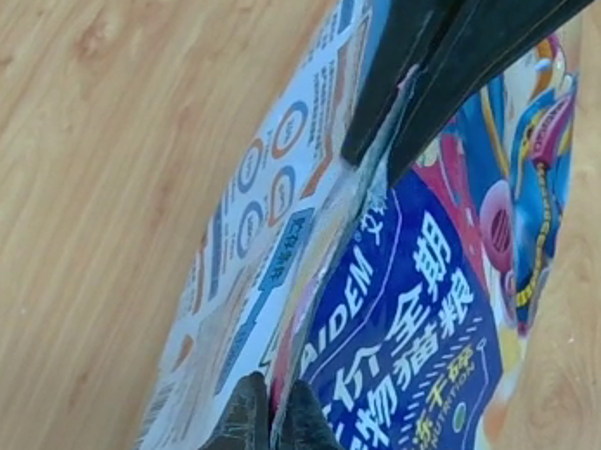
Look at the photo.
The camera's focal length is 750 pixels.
Q1. How far away does point 516,6 sit from the point where this was shot?
A1. 14.1 cm

Q2. Let me know the depth of the bag at 418,353.
A2. 21.6 cm

Q3. I'd like the distance from the camera to point 45,347.
A3. 46.9 cm

Q4. How much farther away does point 215,9 sit than point 78,347?
A4. 14.9 cm

